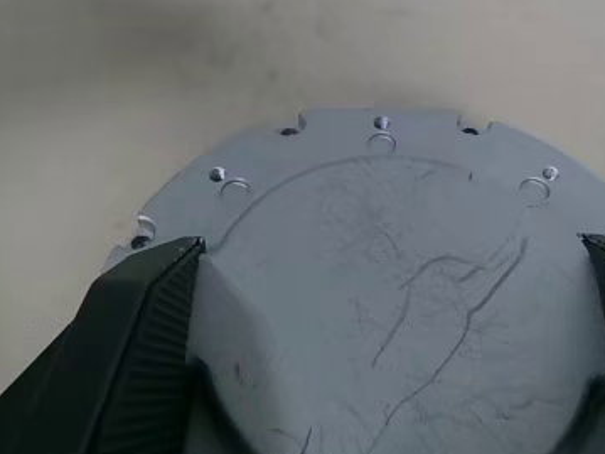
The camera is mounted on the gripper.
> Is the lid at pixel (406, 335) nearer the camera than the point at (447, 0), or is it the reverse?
The lid at pixel (406, 335) is closer.
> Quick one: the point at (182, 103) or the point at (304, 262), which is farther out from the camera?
The point at (182, 103) sits farther back.
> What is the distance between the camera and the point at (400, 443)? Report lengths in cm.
Close to 8.2 cm.
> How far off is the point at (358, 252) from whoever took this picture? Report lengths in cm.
The camera is 9.7 cm from the point at (358, 252).
